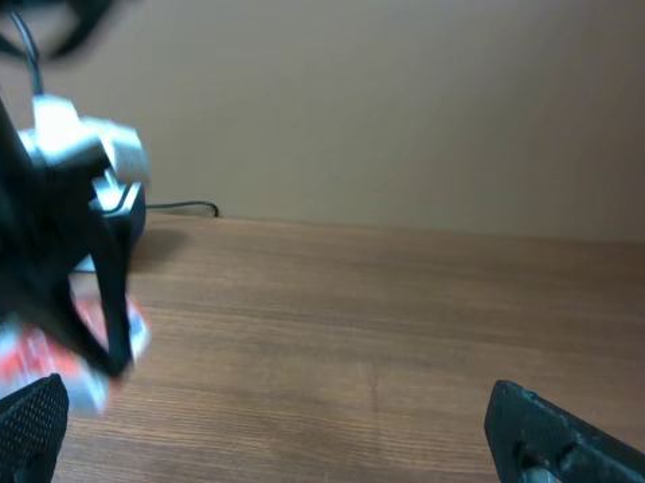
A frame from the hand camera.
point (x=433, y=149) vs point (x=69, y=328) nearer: point (x=69, y=328)
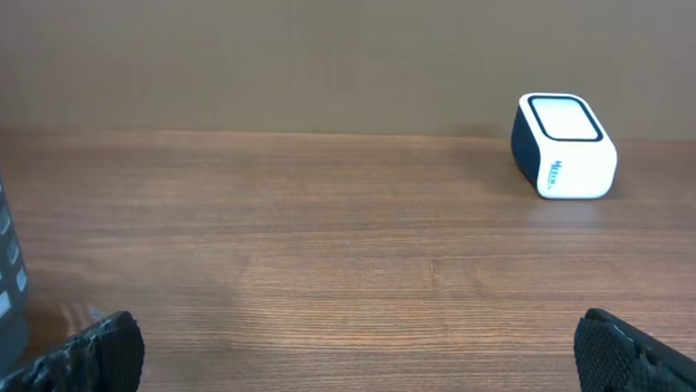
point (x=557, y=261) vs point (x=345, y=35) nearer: point (x=557, y=261)
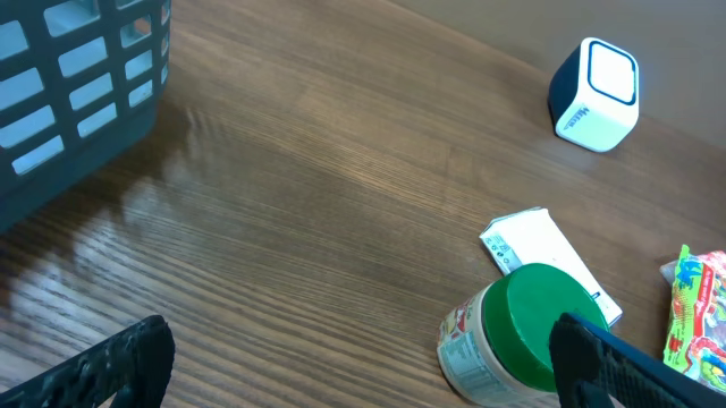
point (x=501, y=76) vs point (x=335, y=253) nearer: point (x=335, y=253)
